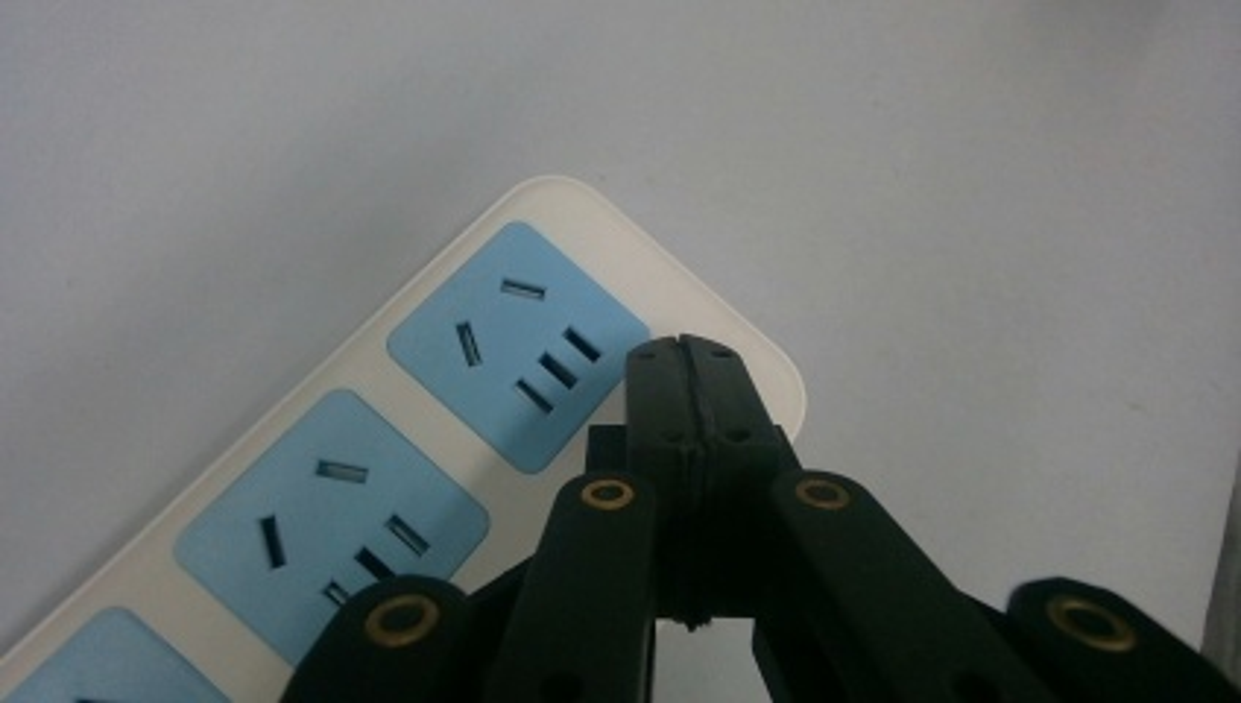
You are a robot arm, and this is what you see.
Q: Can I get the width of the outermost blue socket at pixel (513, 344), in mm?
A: 34 mm
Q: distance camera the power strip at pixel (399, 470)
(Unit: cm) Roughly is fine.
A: 10 cm
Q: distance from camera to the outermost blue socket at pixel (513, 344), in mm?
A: 111 mm
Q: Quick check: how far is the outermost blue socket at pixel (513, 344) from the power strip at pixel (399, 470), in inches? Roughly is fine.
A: 1 in
